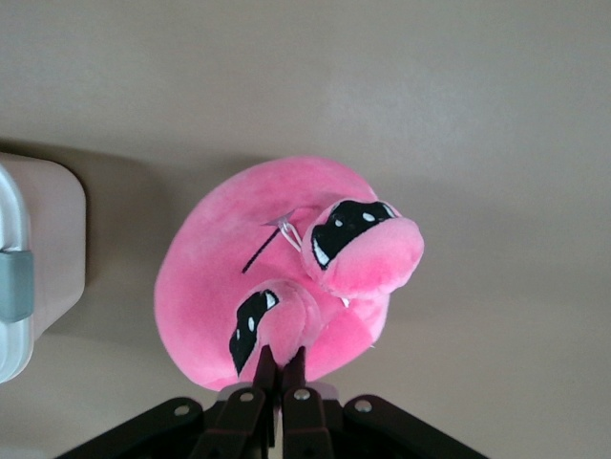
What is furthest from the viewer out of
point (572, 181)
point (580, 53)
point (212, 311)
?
point (572, 181)

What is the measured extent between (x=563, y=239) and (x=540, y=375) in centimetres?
19.5

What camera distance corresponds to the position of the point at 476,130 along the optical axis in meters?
0.43

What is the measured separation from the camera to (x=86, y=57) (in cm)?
42.1

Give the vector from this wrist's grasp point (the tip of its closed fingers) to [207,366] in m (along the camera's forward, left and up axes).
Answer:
(0.056, 0.049, -0.021)

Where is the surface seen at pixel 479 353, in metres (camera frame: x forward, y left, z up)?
(0.500, -0.234, -0.166)

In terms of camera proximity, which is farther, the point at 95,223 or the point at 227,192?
the point at 95,223

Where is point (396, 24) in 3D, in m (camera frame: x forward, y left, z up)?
(0.402, -0.097, 0.226)

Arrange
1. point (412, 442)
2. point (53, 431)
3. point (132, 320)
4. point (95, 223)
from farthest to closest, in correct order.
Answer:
1. point (53, 431)
2. point (132, 320)
3. point (95, 223)
4. point (412, 442)

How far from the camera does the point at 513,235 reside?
457 mm

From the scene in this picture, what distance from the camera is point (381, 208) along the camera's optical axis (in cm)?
19.4

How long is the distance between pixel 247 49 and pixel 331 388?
1.279 feet

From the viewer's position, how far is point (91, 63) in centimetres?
42.2

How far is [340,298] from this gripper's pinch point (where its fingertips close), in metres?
0.05

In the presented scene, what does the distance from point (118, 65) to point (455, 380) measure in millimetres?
589

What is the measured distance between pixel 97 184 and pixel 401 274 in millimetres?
421

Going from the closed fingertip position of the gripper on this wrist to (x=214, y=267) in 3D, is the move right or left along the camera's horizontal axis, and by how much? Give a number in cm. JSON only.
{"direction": "left", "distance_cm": 4.9}

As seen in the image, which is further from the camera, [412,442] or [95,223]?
[95,223]

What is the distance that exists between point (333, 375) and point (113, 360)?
1.031 ft

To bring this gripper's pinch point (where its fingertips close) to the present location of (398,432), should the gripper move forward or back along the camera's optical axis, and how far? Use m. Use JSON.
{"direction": "back", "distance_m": 0.068}

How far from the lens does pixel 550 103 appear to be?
16.42 inches

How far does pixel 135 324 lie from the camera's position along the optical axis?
506mm

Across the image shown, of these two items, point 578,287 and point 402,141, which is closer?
point 402,141

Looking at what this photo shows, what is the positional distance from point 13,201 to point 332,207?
0.29m

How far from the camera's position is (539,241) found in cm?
45.8

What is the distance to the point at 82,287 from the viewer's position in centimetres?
48.7

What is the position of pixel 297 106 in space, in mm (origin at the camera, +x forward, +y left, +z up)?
(427, 12, 144)
